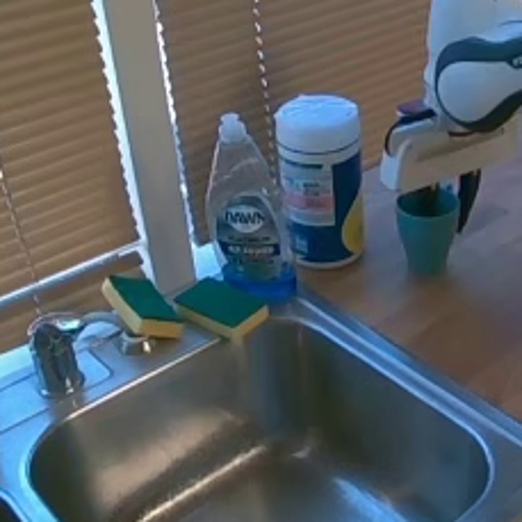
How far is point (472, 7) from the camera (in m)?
1.002
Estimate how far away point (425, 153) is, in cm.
109.5
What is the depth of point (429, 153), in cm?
109.9
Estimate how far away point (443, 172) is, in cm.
112.5
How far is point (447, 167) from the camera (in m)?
1.126
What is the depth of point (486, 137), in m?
1.146
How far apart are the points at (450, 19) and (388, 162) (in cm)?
18.5
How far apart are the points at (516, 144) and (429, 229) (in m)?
0.156
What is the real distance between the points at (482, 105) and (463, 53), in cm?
5.6
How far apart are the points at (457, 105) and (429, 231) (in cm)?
27.2
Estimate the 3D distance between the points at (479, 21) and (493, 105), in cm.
13.6
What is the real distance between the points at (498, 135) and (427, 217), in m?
0.136
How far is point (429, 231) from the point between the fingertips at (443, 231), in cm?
4.0
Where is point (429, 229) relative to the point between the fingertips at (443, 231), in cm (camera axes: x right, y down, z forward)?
-1.9, -0.4, -3.7
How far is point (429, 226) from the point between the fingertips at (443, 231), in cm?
4.5
